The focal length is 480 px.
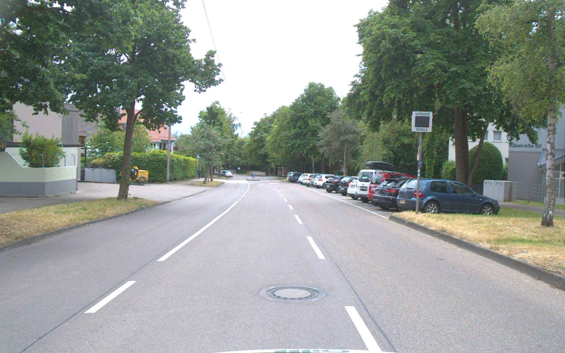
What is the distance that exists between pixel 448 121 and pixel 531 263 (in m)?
19.2

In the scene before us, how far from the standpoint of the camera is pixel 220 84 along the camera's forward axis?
64.7 ft

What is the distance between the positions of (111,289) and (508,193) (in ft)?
94.3

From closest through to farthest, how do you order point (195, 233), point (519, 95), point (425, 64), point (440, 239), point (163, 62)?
point (440, 239), point (195, 233), point (519, 95), point (163, 62), point (425, 64)

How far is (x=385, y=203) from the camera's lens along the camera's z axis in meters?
20.4

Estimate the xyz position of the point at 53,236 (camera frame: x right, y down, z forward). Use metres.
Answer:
(-5.43, 1.38, 11.03)

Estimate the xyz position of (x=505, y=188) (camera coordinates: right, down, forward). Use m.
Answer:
(13.75, 0.87, 29.91)

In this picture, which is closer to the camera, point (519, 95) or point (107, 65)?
point (519, 95)

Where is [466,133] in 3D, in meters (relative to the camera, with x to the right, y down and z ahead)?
(8.99, -1.94, 23.82)

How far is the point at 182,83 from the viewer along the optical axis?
21.3 metres

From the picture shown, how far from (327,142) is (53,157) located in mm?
40779

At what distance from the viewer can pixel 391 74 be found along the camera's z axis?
20.9 m

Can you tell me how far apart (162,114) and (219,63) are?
4.80 meters

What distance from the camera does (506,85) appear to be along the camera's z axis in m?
13.7

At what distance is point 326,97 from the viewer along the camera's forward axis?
73713 millimetres

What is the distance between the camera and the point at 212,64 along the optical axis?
18.8 metres

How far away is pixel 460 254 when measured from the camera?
29.8 ft

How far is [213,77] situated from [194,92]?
5.85 feet

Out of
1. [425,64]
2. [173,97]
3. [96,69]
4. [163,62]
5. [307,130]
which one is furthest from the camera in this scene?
[307,130]

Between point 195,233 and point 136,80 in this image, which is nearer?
point 195,233

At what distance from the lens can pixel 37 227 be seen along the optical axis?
1108 centimetres

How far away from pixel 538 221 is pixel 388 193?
6.99m

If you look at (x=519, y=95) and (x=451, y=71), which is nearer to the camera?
(x=519, y=95)
